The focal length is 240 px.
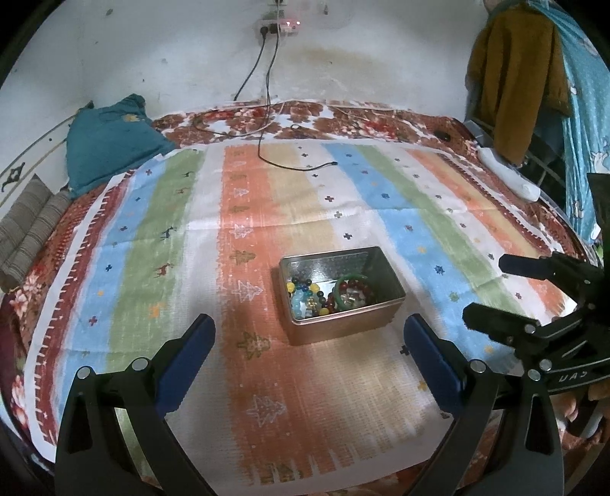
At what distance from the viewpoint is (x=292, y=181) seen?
21.42 inches

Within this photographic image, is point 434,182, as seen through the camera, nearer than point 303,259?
No

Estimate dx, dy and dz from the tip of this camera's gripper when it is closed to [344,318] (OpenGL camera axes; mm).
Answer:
(39, -37, -118)

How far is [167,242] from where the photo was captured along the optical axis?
370 millimetres

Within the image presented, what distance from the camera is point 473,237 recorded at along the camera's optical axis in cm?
46.9

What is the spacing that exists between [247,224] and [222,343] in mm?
231

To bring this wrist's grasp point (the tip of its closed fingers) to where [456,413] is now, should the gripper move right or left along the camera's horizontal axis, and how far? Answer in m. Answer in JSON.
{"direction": "right", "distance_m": 0.049}

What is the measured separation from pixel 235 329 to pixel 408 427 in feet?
0.800

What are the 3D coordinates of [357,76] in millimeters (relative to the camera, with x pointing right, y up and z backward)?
(228, 834, -874)

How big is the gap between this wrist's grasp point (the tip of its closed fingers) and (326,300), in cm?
19.4

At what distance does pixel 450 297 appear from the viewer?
1.117 ft

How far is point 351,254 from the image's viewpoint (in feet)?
1.039

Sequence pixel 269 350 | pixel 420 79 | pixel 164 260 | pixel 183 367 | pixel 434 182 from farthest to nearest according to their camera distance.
1. pixel 420 79
2. pixel 434 182
3. pixel 164 260
4. pixel 269 350
5. pixel 183 367

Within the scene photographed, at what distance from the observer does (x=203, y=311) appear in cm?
28.7

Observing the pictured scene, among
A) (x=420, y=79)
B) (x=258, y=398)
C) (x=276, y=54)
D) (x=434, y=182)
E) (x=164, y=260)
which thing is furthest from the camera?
(x=420, y=79)

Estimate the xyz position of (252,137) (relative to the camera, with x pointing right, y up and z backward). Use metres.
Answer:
(-0.194, 0.393, -0.726)

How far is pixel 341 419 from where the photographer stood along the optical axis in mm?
207

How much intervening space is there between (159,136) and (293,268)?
758 millimetres

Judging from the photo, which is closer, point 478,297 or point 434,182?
point 478,297

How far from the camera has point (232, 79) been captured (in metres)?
0.783

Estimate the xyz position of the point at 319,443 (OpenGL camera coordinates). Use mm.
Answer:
(10, -200, -185)

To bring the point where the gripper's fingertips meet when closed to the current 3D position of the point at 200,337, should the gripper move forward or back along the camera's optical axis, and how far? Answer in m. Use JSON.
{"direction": "back", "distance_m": 0.034}

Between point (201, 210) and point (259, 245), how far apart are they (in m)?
0.161

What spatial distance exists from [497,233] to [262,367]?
2.167ft

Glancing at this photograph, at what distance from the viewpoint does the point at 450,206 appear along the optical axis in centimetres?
55.2

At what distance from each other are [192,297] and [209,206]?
0.220 m

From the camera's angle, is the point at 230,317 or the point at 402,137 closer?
the point at 230,317
